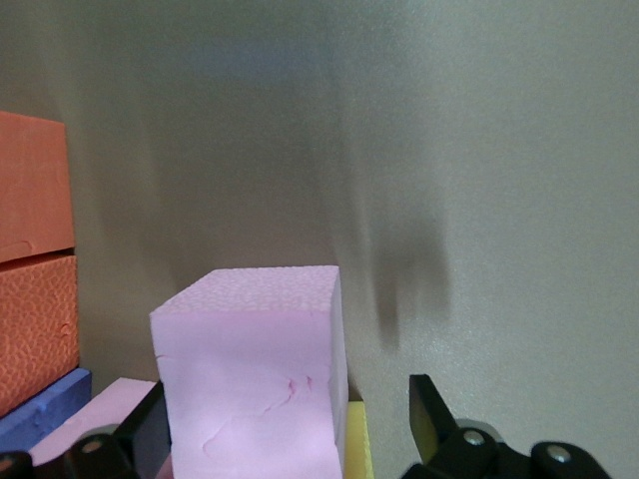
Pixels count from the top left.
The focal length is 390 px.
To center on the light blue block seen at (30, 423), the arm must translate left.
